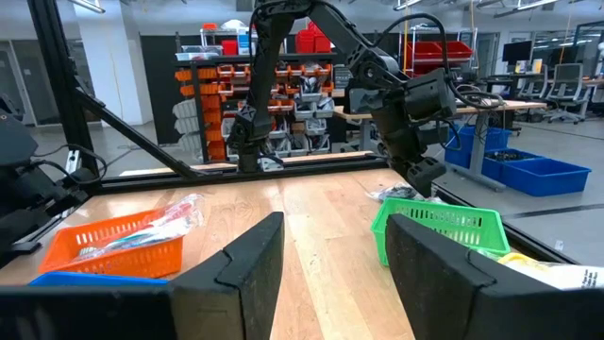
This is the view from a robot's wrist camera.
Is it the case that the spot at (469,285) lies farther from the camera than the spot at (421,127)? Answer yes or no. no
Depth of the spot at (524,277) from the viewer? [centimetres] 6.2
Estimate the camera's range to the spot at (313,263). [centimetres] 41.6
